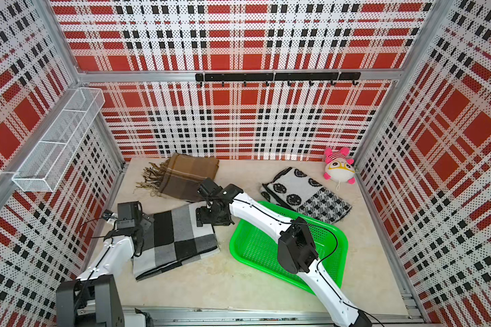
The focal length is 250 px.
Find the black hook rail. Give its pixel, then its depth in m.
(245, 78), 0.899 m
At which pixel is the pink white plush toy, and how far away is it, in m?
(339, 167), 1.110 m
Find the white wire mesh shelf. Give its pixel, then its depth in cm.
(48, 162), 72.1 cm
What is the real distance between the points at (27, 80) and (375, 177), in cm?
133.6
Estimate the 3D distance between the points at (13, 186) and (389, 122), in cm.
129.9
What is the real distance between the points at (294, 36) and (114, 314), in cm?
92.3
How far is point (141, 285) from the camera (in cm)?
87.0
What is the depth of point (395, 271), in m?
0.913
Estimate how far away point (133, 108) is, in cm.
104.7
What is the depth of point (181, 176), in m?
1.156
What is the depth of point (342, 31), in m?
0.819
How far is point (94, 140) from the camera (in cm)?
106.9
